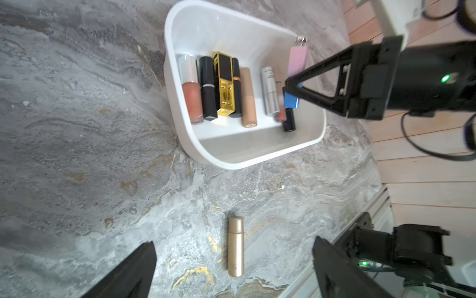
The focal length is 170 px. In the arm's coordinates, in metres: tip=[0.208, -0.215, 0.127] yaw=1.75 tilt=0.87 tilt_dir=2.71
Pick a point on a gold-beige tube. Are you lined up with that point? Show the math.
Gold-beige tube: pixel (235, 220)
Spot straight below the gripper: (177, 219)
Error right in the image: about 0.069 m
Error up in the image: about -0.005 m
Image right, in the arm's axes = (cos(yaw), sin(yaw)) = (cos(1.75), sin(1.75)) = (-0.178, 0.984)
Image up, in the arm's axes = (-sin(yaw), cos(yaw)) = (-0.984, -0.178)
Move = error right * image right + error up * image up = 0.069 * (-0.178, 0.984) + (-0.005) * (-0.984, -0.178) = (-0.007, 0.069) m
Target = tip + move = (0.208, -0.215) + (-0.007, 0.069) = (0.201, -0.146) m
Length of the move = sqrt((-0.007)^2 + 0.069^2) = 0.069 m
Lined up (within 0.02 m)? 0.069 >= 0.02, so no
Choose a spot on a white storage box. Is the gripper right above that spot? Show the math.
White storage box: pixel (205, 28)
Spot straight below the gripper: (177, 219)
Error right in the image: about 0.006 m
Error up in the image: about 0.202 m
Image right, in the arm's axes = (cos(yaw), sin(yaw)) = (cos(1.75), sin(1.75)) = (-0.178, 0.984)
Image up, in the arm's axes = (-sin(yaw), cos(yaw)) = (-0.984, -0.178)
Move = error right * image right + error up * image up = 0.006 * (-0.178, 0.984) + 0.202 * (-0.984, -0.178) = (-0.200, -0.030) m
Target = tip + move = (0.208, -0.215) + (-0.200, -0.030) = (0.008, -0.245) m
Length of the move = sqrt((-0.200)^2 + (-0.030)^2) = 0.202 m
Lined up (within 0.02 m)? 0.202 >= 0.02, so no
